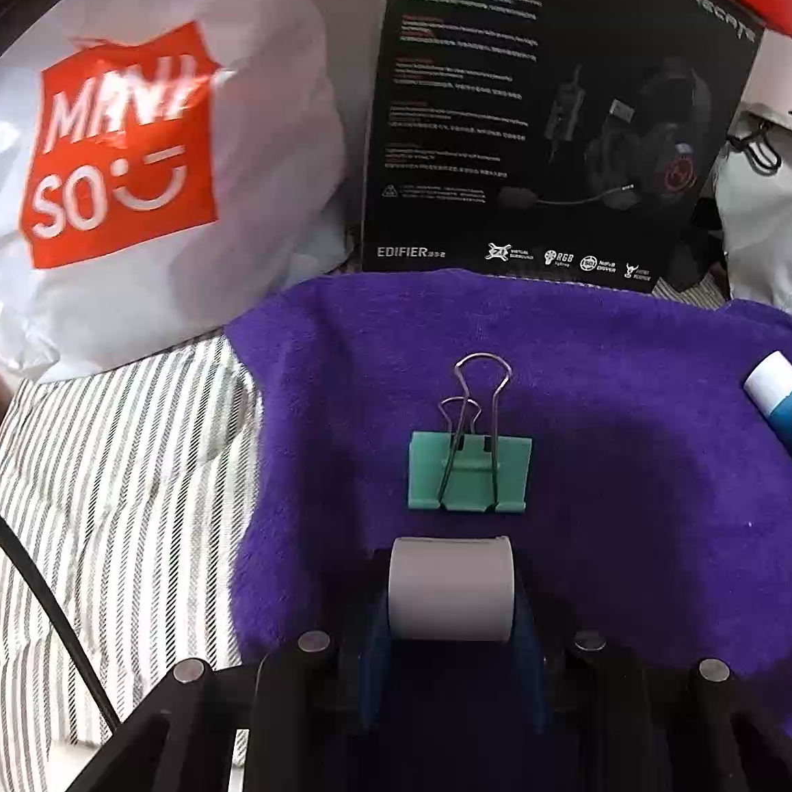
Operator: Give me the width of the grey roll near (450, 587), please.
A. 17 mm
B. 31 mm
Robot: B.
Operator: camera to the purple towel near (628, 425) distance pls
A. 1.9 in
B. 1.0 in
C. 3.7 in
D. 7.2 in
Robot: D.
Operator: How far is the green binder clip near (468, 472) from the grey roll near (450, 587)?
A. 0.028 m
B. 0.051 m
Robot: B.
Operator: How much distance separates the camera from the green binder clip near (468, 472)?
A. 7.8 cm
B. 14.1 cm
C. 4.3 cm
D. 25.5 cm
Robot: B.
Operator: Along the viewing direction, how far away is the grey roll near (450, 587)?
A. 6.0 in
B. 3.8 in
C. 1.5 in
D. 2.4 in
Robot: B.
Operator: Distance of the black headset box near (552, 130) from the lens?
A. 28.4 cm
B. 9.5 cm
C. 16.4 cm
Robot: C.
